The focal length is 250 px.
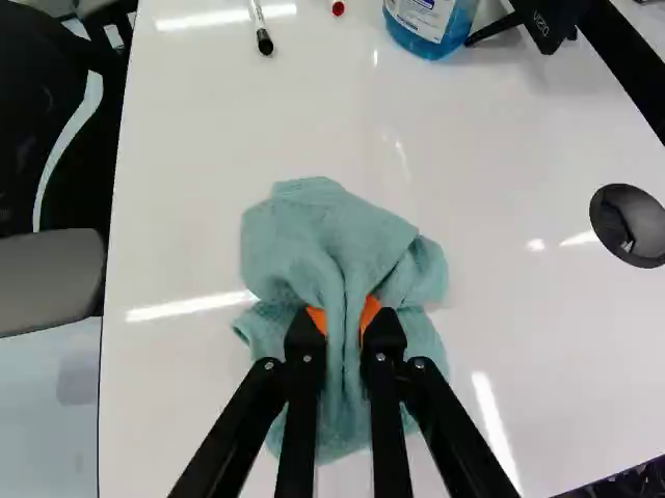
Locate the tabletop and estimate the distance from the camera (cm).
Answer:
[188, 393], 19.5 cm

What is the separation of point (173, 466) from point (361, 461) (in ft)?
0.459

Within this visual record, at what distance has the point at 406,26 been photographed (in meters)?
0.282

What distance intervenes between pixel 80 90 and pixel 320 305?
756 millimetres

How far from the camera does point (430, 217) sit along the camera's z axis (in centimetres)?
23.9

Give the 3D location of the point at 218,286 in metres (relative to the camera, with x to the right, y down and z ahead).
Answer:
(-0.110, 0.025, 0.221)

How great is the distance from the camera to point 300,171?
0.255 metres

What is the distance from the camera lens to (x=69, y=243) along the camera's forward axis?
0.766ft

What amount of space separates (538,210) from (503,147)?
77mm

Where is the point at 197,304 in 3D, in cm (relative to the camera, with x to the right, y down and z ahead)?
(-12.6, 4.0, 21.6)

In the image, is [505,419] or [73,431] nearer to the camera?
[505,419]

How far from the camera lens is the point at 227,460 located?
0.280 ft

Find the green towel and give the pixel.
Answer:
(333, 228)

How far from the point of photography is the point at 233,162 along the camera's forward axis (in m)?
0.260

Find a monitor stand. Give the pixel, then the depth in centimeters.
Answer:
[540,18], 24.1 centimeters

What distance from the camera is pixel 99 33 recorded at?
0.481 meters

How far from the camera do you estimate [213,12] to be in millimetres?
333

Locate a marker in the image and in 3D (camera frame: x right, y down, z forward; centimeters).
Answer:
(259, 28), at (-10.3, -28.7, 30.3)

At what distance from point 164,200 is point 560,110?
17.48 inches

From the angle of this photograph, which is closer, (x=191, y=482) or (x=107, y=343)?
(x=191, y=482)
